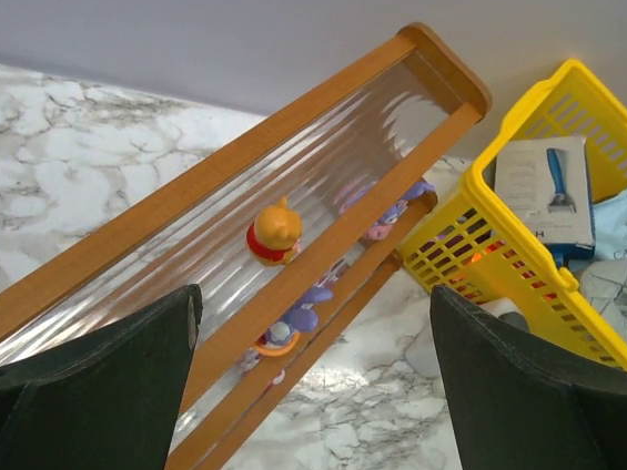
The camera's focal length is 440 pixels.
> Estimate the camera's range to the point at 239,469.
Looks like 48.1 cm.
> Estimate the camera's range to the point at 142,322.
Looks like 10.9 cm.
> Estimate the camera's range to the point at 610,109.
Looks like 57.2 cm.
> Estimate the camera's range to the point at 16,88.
Looks like 55.4 cm.
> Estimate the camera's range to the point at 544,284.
Looks like 45.7 cm.
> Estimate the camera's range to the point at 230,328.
Looks like 24.4 cm.
